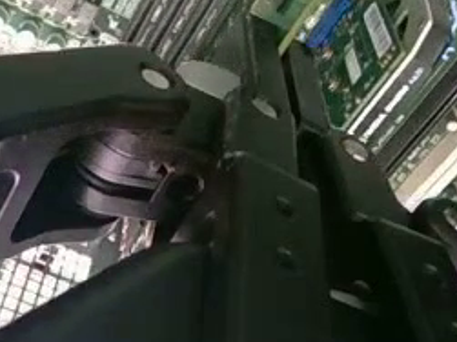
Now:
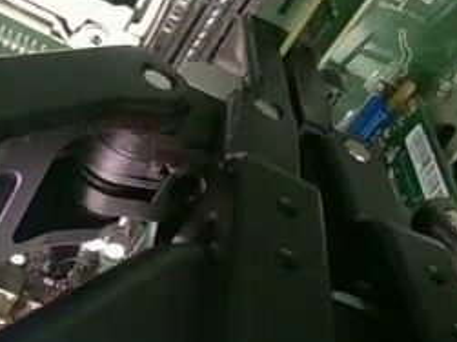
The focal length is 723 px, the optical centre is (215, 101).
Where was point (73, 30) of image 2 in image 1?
out of view
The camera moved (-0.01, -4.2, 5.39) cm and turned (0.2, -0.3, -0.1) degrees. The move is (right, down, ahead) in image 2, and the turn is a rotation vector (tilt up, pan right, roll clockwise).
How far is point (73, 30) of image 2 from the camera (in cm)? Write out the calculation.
Same point in image 1: out of view, so can't triangulate
Depth by eye ≈ 22.7 cm
